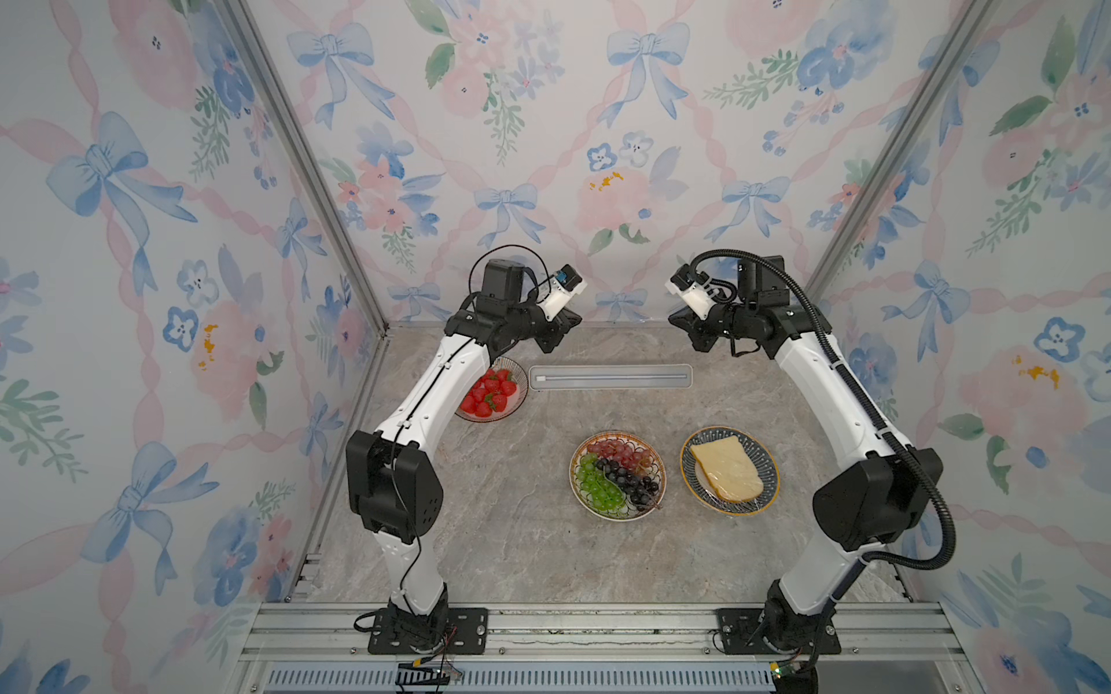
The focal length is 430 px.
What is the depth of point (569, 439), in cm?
100.6
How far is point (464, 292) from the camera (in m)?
1.192
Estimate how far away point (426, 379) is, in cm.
54.9
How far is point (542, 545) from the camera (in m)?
0.855
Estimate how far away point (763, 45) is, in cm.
76.8
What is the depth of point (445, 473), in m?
0.950
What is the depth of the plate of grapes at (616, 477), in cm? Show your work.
True size ≈ 21.0 cm
Edges: (567, 477), (666, 477)
Apparent size = 666 - 567 = 99 px
Distance from the camera = focal length × true size / apparent size = 430 × 21.0 / 99 = 91.2 cm
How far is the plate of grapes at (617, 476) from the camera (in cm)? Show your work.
True size ≈ 19.7 cm
Edges: (617, 431), (617, 522)
Apparent size = 522 - 431 = 91 px
Distance from the camera = focal length × true size / apparent size = 430 × 19.7 / 91 = 93.1 cm
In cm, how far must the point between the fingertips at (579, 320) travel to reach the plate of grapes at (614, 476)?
33.3
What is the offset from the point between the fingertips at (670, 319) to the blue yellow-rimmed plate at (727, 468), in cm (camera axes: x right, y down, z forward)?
14.3, 30.6, 8.4
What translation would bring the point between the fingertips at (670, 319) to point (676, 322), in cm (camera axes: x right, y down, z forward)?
0.8, 0.7, -1.3
